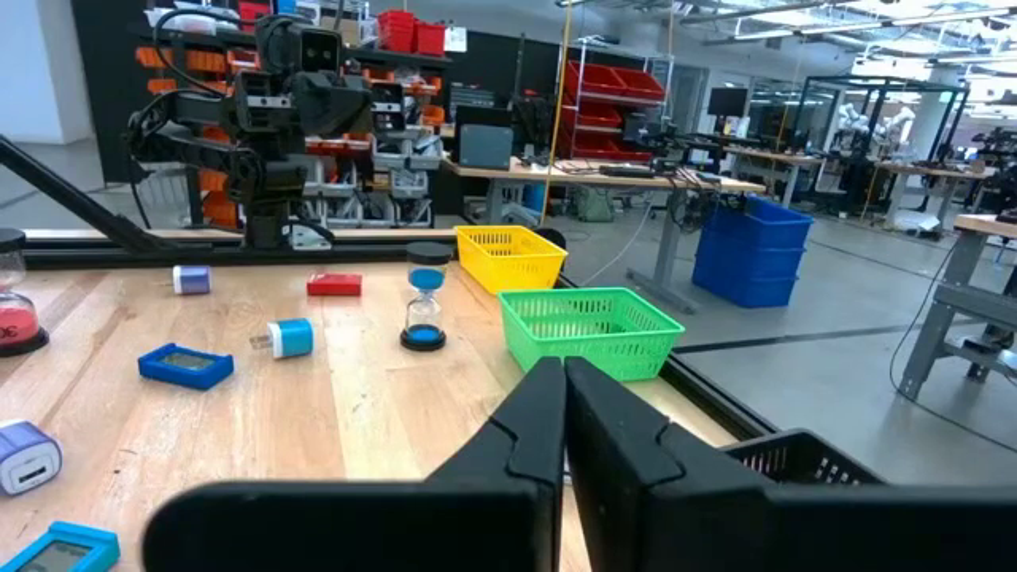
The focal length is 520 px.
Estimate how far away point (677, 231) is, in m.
3.063
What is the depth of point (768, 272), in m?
3.025
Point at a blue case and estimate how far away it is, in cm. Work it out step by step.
Position in the image: (202, 378)
Edge pixels: (142, 357), (228, 375)
Size in pixels = sqrt((228 - 142)^2 + (375 - 357)^2) = 88 px
Real size ≈ 6.9 cm
Distance from the camera = focal length * real size / size in pixels = 520 * 6.9 / 88 = 40.8 cm
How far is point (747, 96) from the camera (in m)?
4.429
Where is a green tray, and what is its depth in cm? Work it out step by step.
Position in the image: (615, 340)
Edge pixels: (504, 334), (680, 334)
Size in pixels = 680 - 504 = 176 px
Real size ≈ 16.2 cm
Distance from the camera = focal length * real size / size in pixels = 520 * 16.2 / 176 = 47.9 cm
